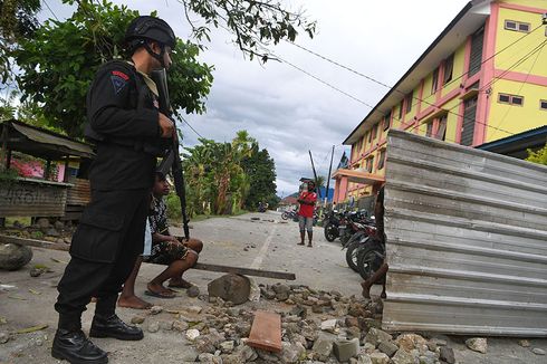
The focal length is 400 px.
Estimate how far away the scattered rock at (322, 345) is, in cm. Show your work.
Opposite edges: (322, 333), (322, 361)
Physical size: about 20.7 cm
Apparent size = 361 - 333 = 28 px
Depth = focal length * physical size / apparent size = 400 * 20.7 / 28 = 295.7 cm
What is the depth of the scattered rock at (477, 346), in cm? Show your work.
Opposite edges: (465, 344), (487, 344)
Physical size: about 20.3 cm
Apparent size = 487 - 465 = 22 px
Depth = focal length * physical size / apparent size = 400 * 20.3 / 22 = 369.1 cm
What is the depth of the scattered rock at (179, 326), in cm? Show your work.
Opposite edges: (171, 325), (188, 325)
Physical size: about 13.2 cm
Apparent size = 188 - 171 = 17 px
Depth = focal length * physical size / apparent size = 400 * 13.2 / 17 = 310.6 cm
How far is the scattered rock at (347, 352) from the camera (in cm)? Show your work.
Opposite edges: (333, 349), (359, 349)
Physical size: about 19.3 cm
Apparent size = 359 - 333 = 26 px
Depth = focal length * physical size / apparent size = 400 * 19.3 / 26 = 296.9 cm
